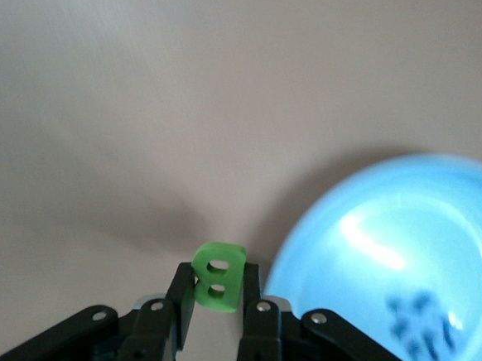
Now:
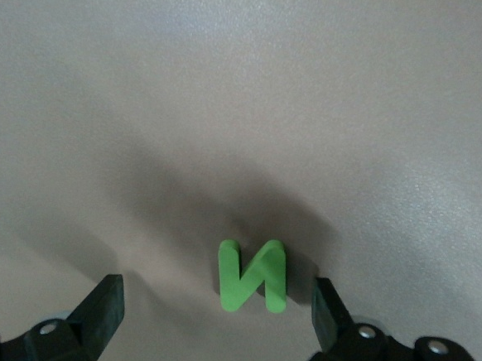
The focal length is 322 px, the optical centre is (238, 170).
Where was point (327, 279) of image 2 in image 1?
on the gripper
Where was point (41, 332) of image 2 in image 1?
on the gripper
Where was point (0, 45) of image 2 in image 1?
out of view
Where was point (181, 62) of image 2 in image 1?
out of view
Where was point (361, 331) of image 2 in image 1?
on the gripper
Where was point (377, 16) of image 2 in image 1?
out of view
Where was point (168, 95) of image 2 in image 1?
out of view
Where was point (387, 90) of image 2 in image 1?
out of view
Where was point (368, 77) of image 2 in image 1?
out of view
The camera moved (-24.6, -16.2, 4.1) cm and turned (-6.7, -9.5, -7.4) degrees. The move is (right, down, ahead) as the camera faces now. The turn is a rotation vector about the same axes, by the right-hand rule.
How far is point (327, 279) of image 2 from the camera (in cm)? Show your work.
In image 1: it moves with the camera, so can't triangulate
Depth by eye ≈ 14.4 cm
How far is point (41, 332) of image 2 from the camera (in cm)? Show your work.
In image 1: it moves with the camera, so can't triangulate
Depth by eye ≈ 10.3 cm
